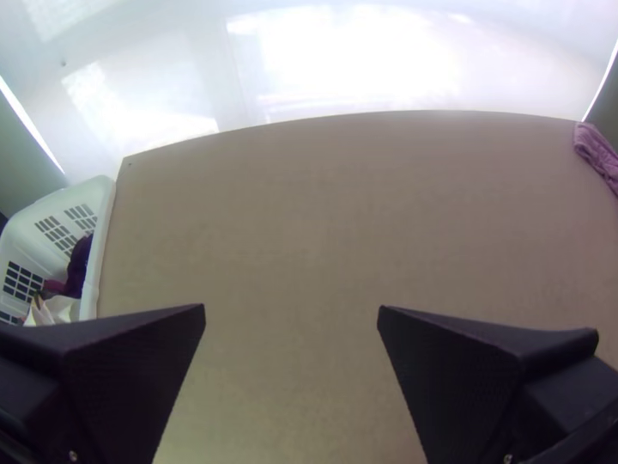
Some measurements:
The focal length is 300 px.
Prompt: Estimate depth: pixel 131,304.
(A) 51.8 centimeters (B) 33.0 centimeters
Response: (B) 33.0 centimeters

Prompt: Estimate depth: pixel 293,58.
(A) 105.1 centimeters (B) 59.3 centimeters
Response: (B) 59.3 centimeters

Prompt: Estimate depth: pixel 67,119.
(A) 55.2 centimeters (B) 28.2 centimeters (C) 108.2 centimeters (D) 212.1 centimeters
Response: (A) 55.2 centimeters

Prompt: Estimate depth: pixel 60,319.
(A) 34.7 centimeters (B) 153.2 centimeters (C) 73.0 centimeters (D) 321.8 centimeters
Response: (A) 34.7 centimeters

